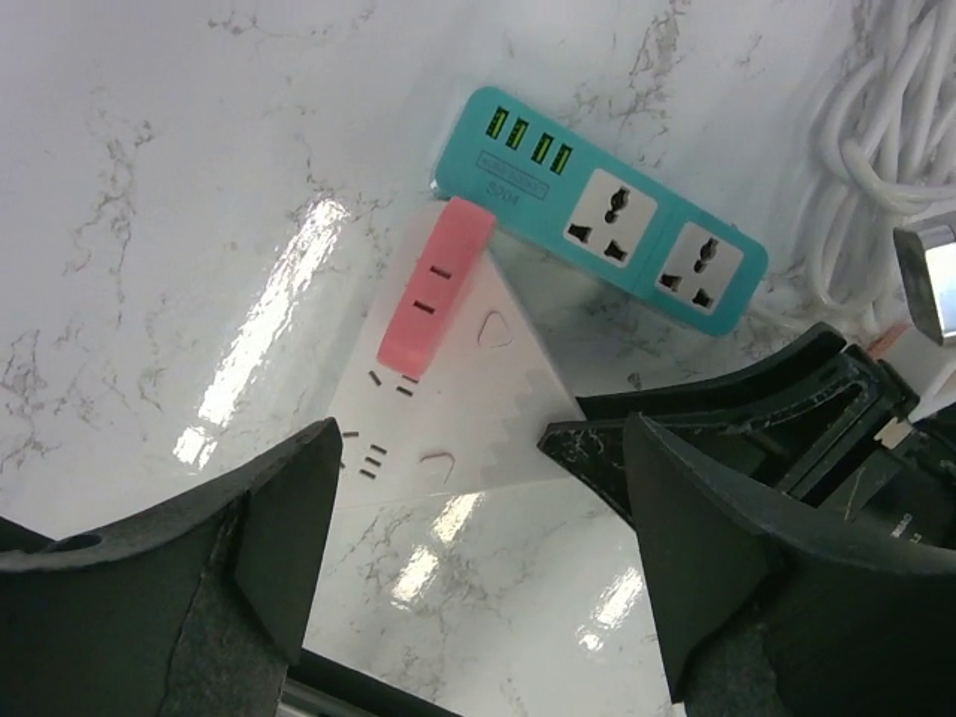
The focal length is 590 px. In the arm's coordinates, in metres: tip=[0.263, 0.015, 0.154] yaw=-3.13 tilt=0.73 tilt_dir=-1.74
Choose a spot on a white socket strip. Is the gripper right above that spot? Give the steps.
White socket strip: at (456, 432)
Spot straight below the gripper: (446, 366)
Gap right in the picture ≈ 0.003 m
Gap up in the picture ≈ -0.029 m
Picture right, in the arm's axes = (cos(yaw), sin(yaw)) = (cos(-3.13), sin(-3.13)) = (-1.000, -0.012)
Picture up, in the arm's axes = (-sin(yaw), cos(yaw)) = (0.012, -1.000)
Move = gap right × picture right + gap up × picture up = 0.003 × (-1.000, -0.012) + (-0.029) × (0.012, -1.000) = (-0.003, 0.029) m
Goal = tip + move = (0.263, 0.015) + (-0.003, 0.029) = (0.260, 0.044) m
Length of the move = √((-0.003)² + 0.029²) = 0.029 m
Lined up (within 0.02 m)? 0.029 ≥ 0.02, so no
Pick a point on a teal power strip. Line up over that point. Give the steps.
Teal power strip: at (556, 190)
Spot straight below the gripper: (446, 366)
Gap right in the picture ≈ 0.050 m
Gap up in the picture ≈ 0.073 m
Picture right, in the arm's axes = (cos(yaw), sin(yaw)) = (cos(-3.13), sin(-3.13)) = (-1.000, -0.012)
Picture up, in the arm's axes = (-sin(yaw), cos(yaw)) = (0.012, -1.000)
Move = gap right × picture right + gap up × picture up = 0.050 × (-1.000, -0.012) + 0.073 × (0.012, -1.000) = (-0.049, -0.074) m
Goal = tip + move = (0.263, 0.015) + (-0.049, -0.074) = (0.214, -0.059) m
Length of the move = √((-0.049)² + (-0.074)²) = 0.089 m
Lined up before the move (within 0.02 m)? 0.089 ≥ 0.02, so no
